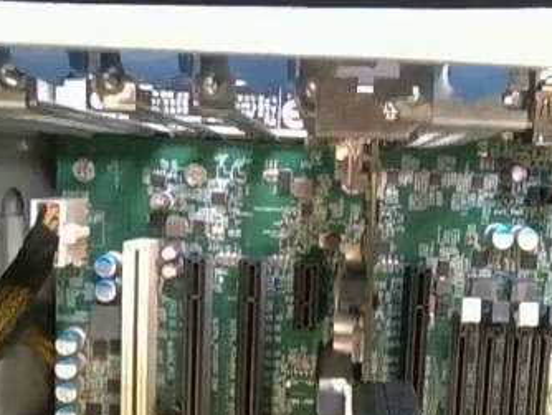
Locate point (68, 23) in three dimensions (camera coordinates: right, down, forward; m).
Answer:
(-0.028, -0.025, 0.092)

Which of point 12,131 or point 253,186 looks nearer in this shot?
point 12,131

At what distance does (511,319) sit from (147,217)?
139 millimetres

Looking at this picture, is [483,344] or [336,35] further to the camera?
[483,344]

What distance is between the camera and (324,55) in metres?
0.091

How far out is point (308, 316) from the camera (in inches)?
9.50

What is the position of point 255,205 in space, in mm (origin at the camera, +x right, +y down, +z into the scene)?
(-7, -1, 246)

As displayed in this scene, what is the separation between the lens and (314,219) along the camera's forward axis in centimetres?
24.4

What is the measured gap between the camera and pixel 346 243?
24.0 cm

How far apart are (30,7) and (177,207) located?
0.158 metres

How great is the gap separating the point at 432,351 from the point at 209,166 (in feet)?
0.359

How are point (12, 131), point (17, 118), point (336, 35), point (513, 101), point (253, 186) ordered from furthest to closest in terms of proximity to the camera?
point (253, 186), point (12, 131), point (17, 118), point (513, 101), point (336, 35)

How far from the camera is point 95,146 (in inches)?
9.86

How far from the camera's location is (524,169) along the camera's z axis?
0.229 metres

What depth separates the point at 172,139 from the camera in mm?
247

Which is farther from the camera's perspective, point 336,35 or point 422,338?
point 422,338

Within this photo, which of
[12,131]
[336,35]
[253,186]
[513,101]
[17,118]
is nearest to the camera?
[336,35]

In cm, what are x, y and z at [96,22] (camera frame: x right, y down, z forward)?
(-2.4, -2.5, 9.2)

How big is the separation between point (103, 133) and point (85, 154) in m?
0.021

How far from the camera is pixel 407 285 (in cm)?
23.8

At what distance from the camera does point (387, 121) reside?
0.435ft

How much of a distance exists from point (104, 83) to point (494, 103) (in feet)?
0.259

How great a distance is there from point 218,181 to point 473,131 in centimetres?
12.4
